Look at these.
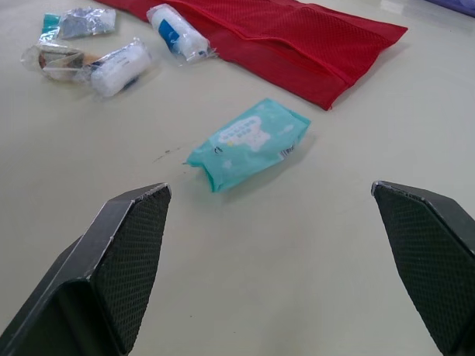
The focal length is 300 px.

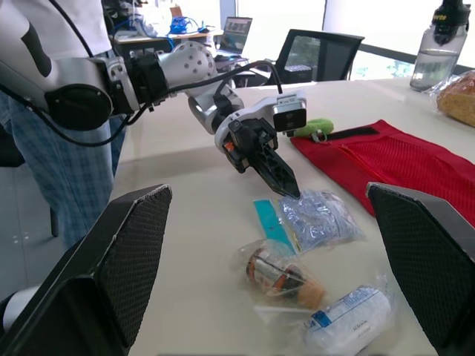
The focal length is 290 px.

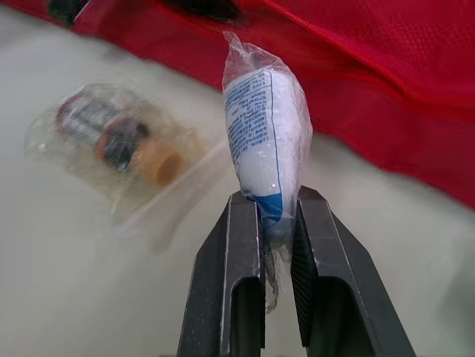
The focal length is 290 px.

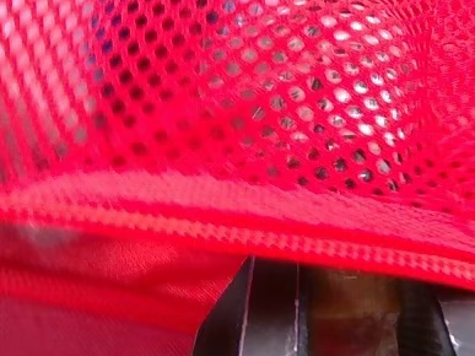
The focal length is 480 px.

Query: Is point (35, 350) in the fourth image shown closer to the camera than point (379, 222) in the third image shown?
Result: Yes.
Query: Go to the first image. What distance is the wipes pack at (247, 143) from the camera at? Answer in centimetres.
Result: About 21.5 centimeters.
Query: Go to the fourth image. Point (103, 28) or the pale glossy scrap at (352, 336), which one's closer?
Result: The pale glossy scrap at (352, 336).
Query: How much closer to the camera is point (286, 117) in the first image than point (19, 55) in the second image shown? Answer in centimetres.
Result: 4.0 centimeters.
